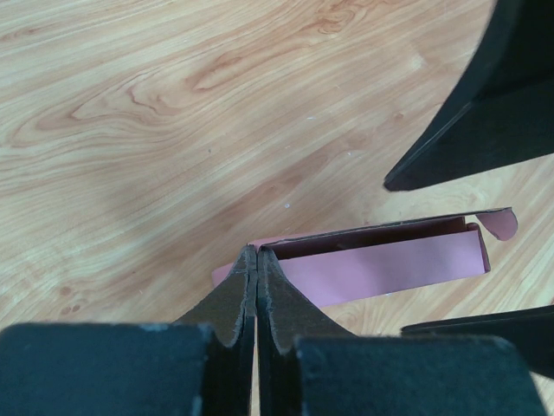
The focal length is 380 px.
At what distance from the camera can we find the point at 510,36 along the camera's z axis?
0.373ft

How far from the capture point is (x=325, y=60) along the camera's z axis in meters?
0.311

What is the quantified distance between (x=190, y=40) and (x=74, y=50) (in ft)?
0.266

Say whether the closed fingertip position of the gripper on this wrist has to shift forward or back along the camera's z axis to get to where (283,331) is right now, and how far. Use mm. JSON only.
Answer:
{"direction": "back", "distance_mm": 76}

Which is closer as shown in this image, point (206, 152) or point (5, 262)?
point (5, 262)

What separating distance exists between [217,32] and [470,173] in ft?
0.689

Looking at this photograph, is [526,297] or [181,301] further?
[526,297]

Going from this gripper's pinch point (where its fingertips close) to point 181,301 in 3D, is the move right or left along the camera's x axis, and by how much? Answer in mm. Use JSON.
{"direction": "left", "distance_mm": 49}

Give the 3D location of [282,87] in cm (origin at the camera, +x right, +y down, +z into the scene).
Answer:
(0.4, -9.2, 28.9)

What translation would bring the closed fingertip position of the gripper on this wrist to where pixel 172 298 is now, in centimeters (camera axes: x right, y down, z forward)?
(-5.4, 3.5, 6.9)

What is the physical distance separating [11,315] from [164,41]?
0.669 ft

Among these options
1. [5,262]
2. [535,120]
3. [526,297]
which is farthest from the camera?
[526,297]

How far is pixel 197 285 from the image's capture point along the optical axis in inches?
8.84

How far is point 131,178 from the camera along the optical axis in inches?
9.10

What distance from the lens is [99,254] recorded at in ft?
0.697

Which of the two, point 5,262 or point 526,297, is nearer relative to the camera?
point 5,262

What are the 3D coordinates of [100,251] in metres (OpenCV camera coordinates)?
(-0.103, 0.026, 0.213)

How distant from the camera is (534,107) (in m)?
0.139

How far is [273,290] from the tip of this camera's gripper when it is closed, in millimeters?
51

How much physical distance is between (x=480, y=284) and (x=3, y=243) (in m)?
0.323

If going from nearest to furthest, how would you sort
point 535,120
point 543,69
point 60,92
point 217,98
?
point 543,69 → point 535,120 → point 60,92 → point 217,98

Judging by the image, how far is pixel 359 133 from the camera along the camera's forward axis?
0.298 meters

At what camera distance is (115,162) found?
231 millimetres

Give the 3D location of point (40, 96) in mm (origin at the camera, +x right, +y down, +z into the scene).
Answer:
(-150, -70, 229)

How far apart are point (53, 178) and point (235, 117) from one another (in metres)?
0.125

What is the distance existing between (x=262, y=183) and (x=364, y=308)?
109mm

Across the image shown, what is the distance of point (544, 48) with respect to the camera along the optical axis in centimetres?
11.8
